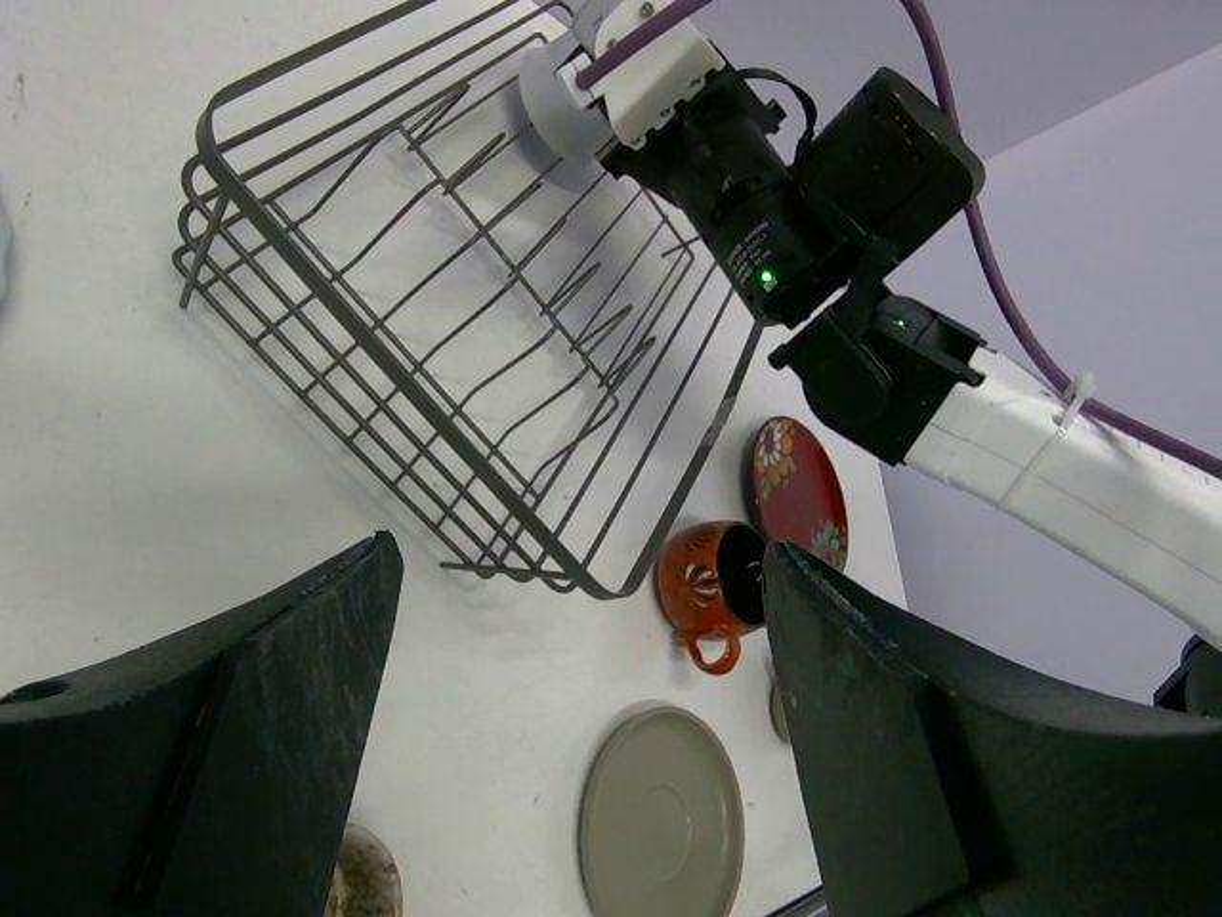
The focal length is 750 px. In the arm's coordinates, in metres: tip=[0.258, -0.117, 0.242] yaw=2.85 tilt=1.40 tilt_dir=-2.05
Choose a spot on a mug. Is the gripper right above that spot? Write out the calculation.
Mug: pixel (711, 568)
Where the gripper would land: (173, 672)
Error right in the picture: about 0.284 m
Error up in the picture: about 0.096 m
Picture right, in the arm's axes = (cos(yaw), sin(yaw)) = (cos(2.85), sin(2.85)) = (-0.958, 0.287)
Picture up, in the arm's axes = (-sin(yaw), cos(yaw)) = (-0.287, -0.958)
Move = error right * picture right + error up * picture up = 0.284 * (-0.958, 0.287) + 0.096 * (-0.287, -0.958) = (-0.300, -0.010) m
Target = tip + move = (0.258, -0.117) + (-0.300, -0.010) = (-0.042, -0.127) m
Distance to move = sqrt((-0.300)^2 + (-0.010)^2) = 0.300 m
Lined up (within 0.02 m)? 0.300 >= 0.02, so no
